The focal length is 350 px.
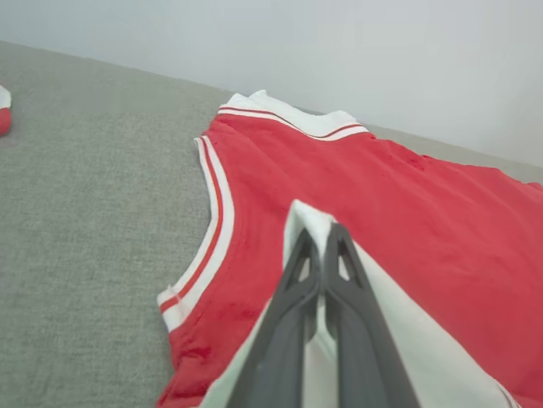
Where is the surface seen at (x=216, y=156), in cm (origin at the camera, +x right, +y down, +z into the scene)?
(-4.1, -3.6, 28.3)

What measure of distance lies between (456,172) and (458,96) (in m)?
0.328

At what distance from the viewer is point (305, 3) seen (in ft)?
1.703

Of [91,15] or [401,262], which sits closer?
[401,262]

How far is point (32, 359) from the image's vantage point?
0.506 ft

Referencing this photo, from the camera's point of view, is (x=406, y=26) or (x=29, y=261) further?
(x=406, y=26)

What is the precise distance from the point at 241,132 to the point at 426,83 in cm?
44.5

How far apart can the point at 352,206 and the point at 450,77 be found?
0.475 m

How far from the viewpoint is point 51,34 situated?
50.9 centimetres

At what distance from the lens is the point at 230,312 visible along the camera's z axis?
180 millimetres

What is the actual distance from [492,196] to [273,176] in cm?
26.7

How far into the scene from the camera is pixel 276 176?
0.915ft

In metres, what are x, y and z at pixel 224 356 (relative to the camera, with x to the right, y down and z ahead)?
(-0.022, 0.072, 0.164)

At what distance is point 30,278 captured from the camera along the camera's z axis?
17.9 centimetres

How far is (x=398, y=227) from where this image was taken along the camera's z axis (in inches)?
11.08

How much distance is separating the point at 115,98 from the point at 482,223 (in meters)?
0.359

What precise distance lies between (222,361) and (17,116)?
0.755 ft

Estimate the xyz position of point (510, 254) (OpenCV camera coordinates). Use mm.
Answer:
(223, 46, 297)

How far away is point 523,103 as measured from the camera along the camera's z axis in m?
0.656

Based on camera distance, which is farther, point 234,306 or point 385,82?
point 385,82

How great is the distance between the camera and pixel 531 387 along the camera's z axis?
202 millimetres

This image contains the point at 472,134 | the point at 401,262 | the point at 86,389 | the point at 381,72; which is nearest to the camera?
the point at 86,389

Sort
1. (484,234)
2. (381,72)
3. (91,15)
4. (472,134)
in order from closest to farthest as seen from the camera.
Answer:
(484,234)
(91,15)
(381,72)
(472,134)
